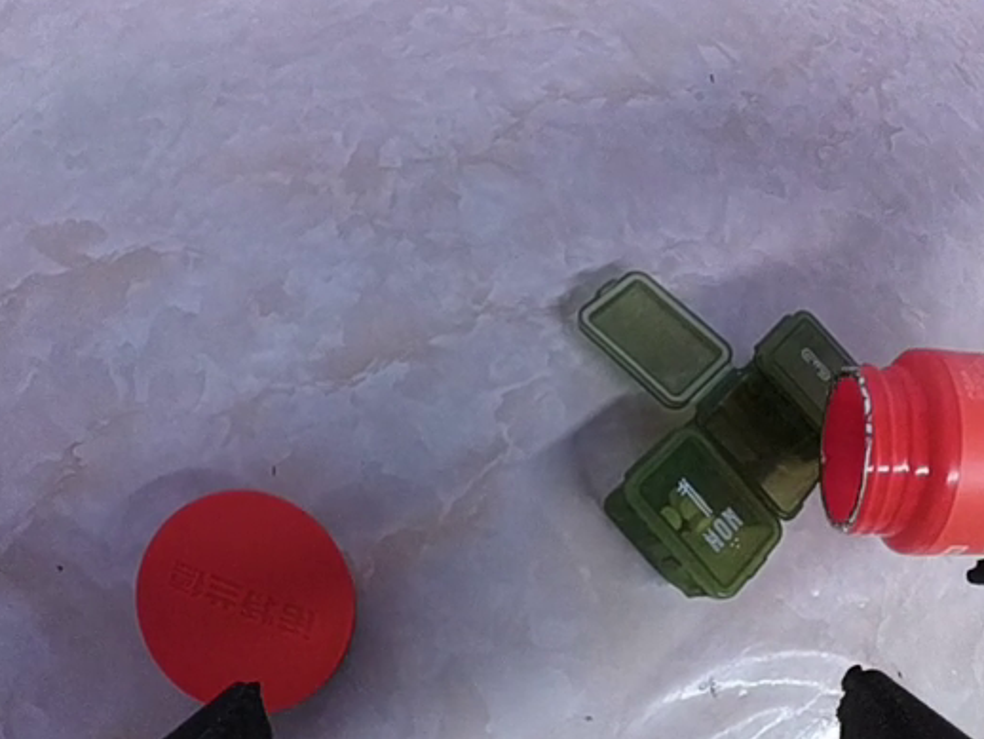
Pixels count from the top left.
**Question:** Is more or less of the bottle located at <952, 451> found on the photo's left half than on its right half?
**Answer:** Less.

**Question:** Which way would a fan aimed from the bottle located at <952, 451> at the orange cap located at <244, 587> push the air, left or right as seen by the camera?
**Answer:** Left.

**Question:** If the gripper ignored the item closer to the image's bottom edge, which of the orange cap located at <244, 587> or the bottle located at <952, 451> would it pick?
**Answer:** The bottle.

